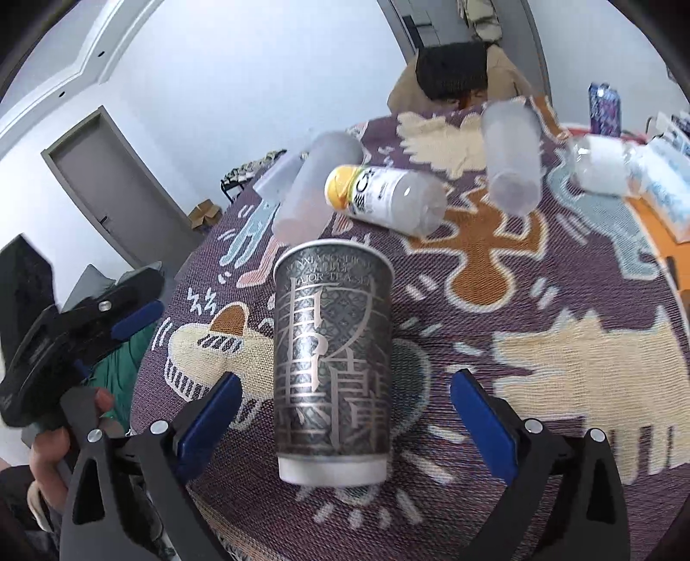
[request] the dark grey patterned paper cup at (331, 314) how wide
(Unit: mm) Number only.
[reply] 65
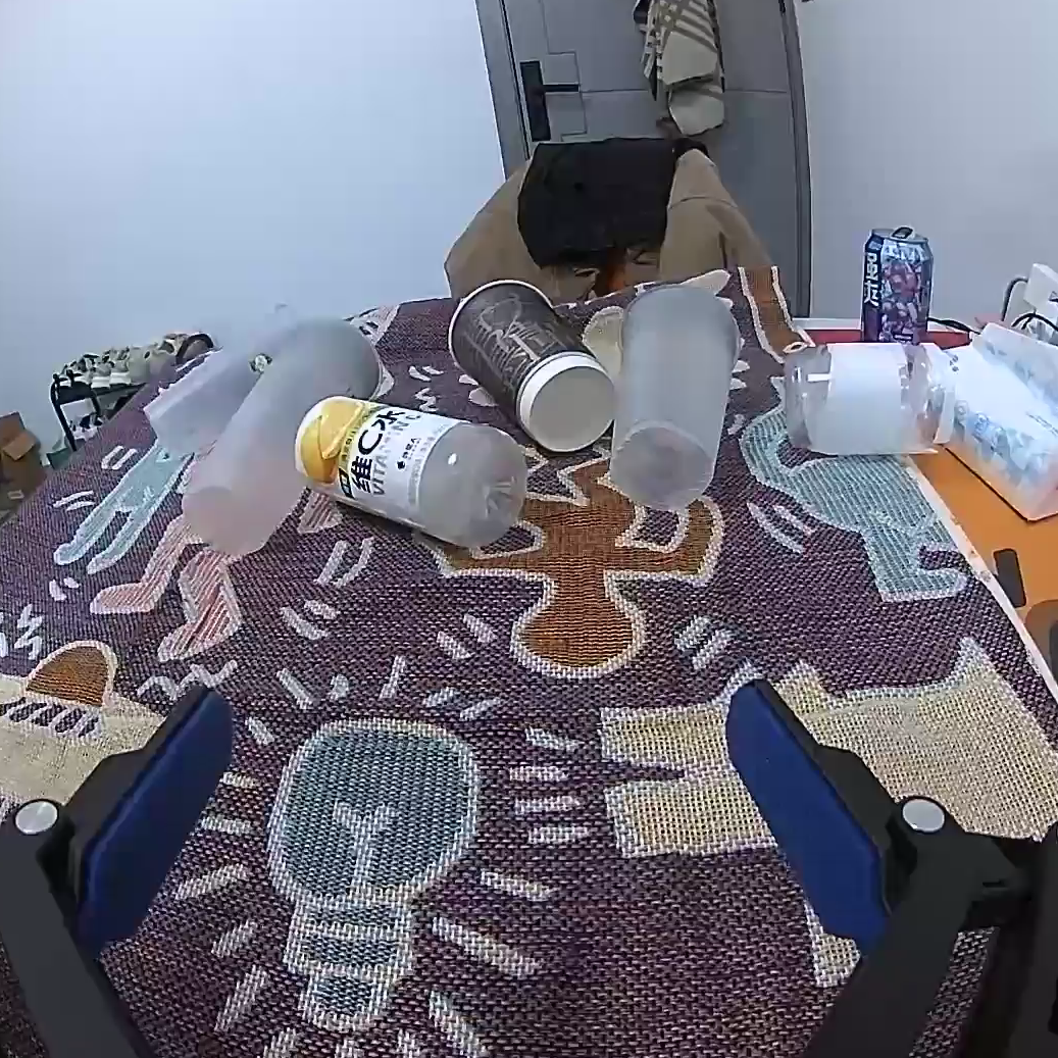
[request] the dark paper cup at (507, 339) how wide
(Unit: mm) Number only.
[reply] 68
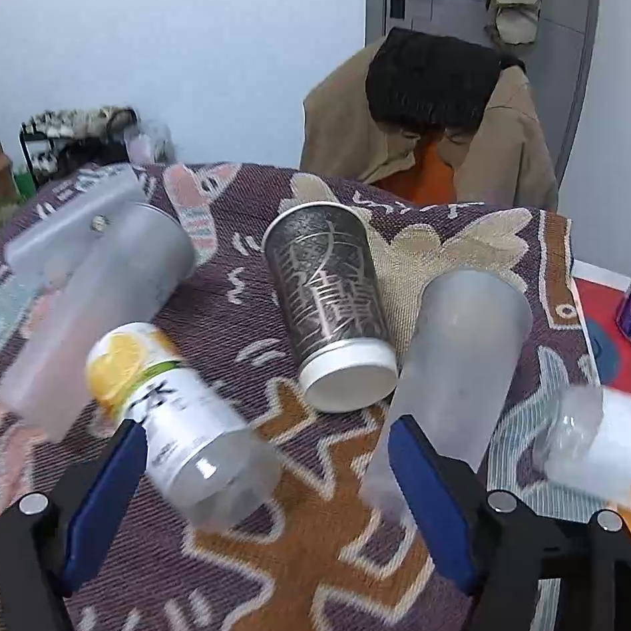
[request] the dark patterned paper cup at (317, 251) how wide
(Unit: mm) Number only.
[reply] 64
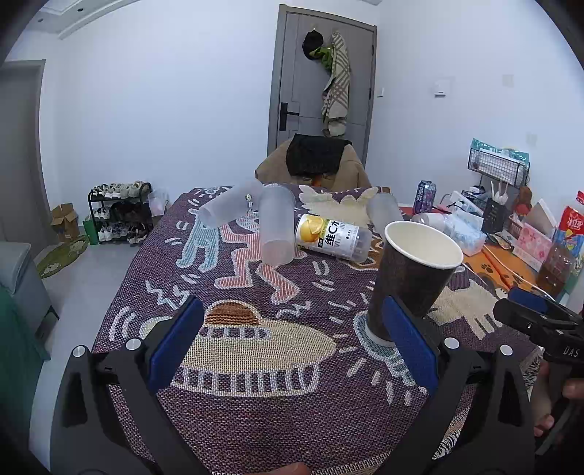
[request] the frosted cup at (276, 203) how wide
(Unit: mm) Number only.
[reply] 60
